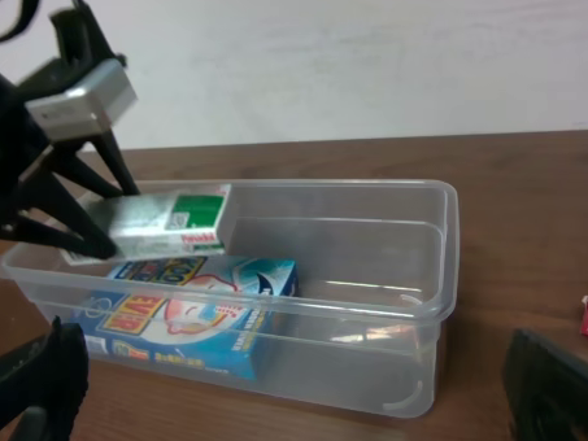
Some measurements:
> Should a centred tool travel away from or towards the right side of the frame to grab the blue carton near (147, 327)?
away from
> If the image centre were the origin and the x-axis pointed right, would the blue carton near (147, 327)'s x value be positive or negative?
negative
